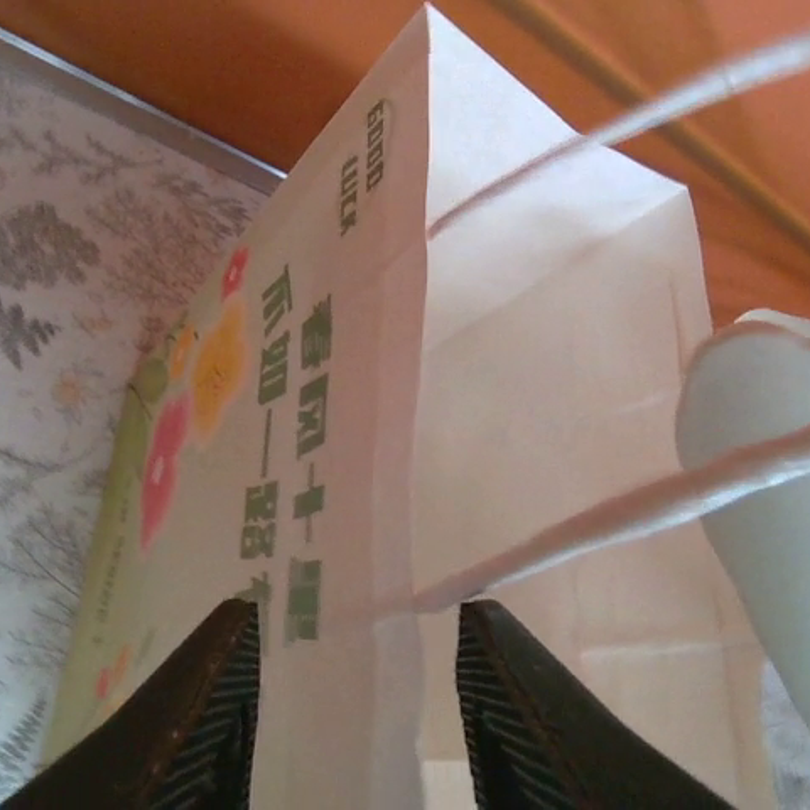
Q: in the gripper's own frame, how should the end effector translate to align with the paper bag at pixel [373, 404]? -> 0.003 metres to the right; 0.014 metres up
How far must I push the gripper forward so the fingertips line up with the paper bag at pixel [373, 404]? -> roughly 0.045 metres
